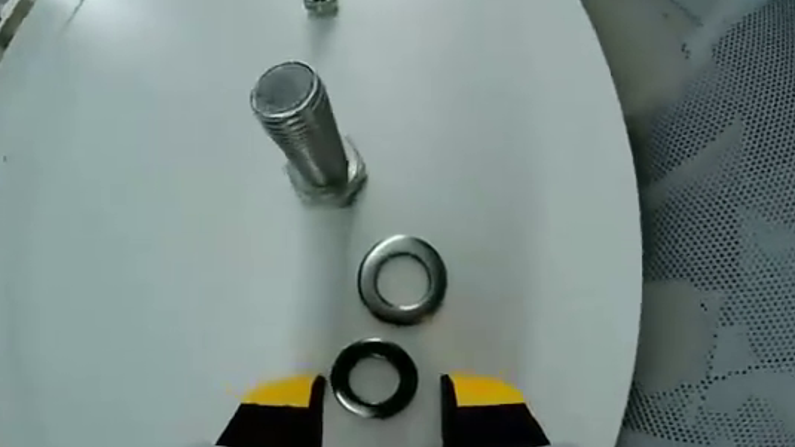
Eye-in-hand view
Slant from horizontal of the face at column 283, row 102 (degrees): 4
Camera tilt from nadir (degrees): 10
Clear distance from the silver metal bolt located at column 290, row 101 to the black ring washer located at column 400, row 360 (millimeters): 57
